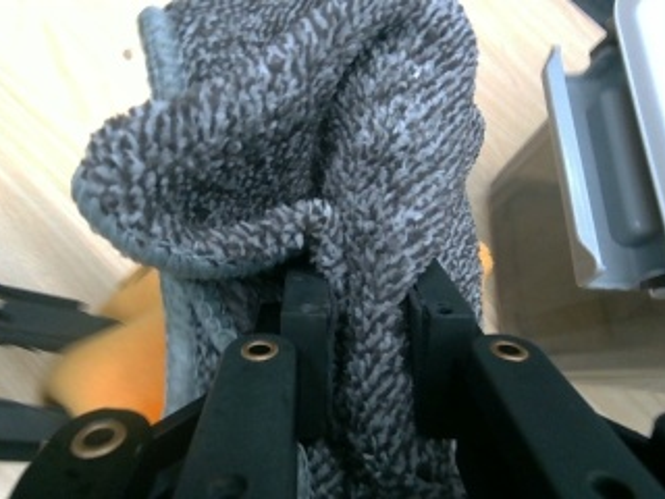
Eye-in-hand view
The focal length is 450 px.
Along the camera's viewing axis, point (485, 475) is 7 centimeters out.
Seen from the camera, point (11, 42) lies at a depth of 24 centimeters.
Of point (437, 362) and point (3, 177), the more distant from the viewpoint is point (3, 177).
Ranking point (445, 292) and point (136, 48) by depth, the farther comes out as point (136, 48).
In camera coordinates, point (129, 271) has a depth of 21 centimeters.
